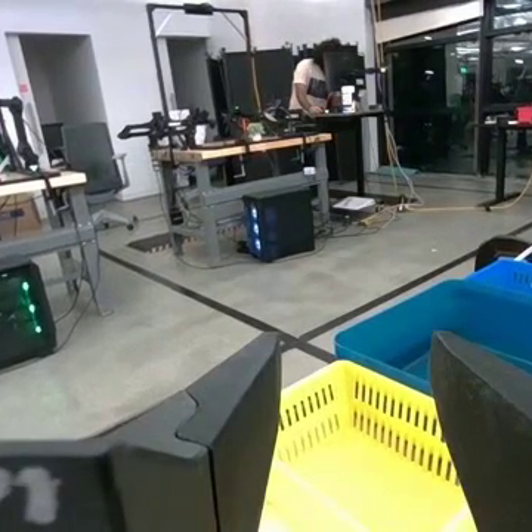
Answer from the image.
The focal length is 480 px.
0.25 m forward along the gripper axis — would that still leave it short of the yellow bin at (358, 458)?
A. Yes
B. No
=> B. No
